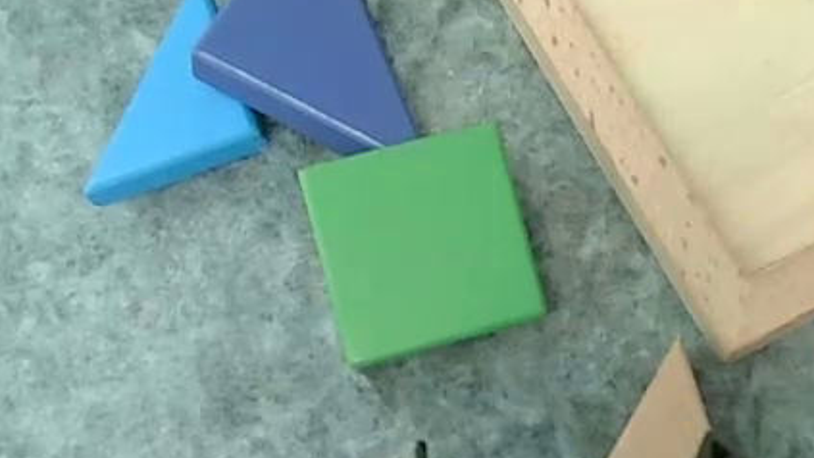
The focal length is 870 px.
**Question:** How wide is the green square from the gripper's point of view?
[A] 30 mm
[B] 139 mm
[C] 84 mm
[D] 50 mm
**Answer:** [A] 30 mm

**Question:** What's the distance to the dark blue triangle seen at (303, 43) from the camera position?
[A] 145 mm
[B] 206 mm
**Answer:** [A] 145 mm

